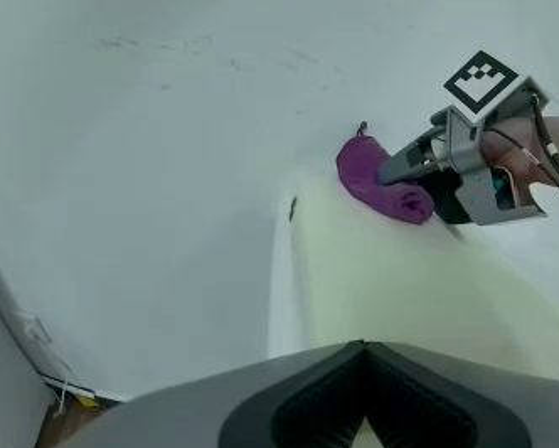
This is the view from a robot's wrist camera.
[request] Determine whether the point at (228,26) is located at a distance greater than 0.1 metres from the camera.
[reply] yes
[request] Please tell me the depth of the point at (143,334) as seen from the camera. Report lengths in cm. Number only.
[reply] 51.5
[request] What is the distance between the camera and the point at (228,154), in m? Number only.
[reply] 0.356
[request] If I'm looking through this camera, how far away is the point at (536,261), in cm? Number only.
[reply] 34.9
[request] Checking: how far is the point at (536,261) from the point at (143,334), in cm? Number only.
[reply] 84.3
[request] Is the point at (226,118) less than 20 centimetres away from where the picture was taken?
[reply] no
